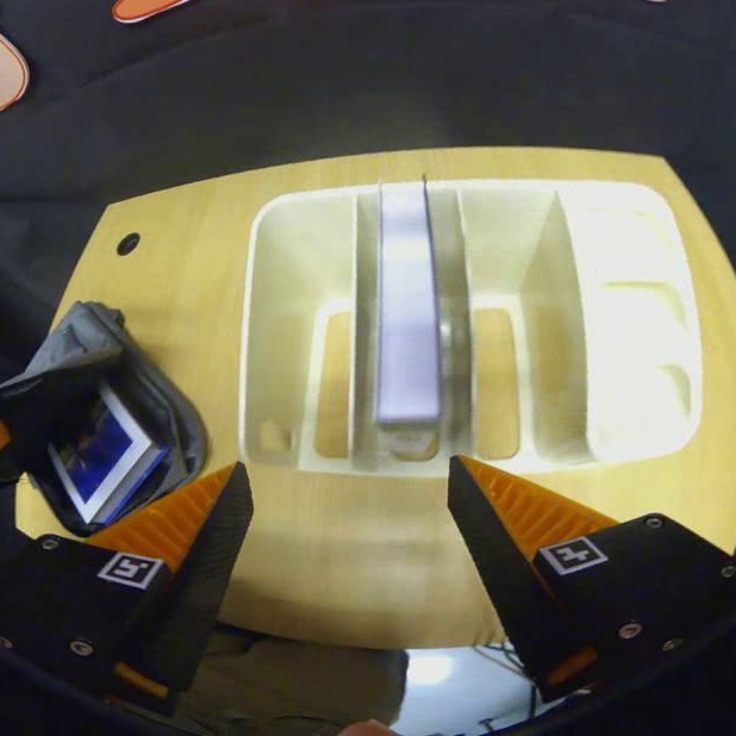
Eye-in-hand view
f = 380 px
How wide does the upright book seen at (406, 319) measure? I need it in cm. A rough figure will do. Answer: ~3 cm.
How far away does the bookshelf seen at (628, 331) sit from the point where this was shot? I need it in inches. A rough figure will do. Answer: ~8 in.
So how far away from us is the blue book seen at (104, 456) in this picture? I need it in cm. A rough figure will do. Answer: ~36 cm.
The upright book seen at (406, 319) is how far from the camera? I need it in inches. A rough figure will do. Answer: ~7 in.
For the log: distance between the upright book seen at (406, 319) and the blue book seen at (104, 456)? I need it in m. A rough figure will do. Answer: ~0.40 m.
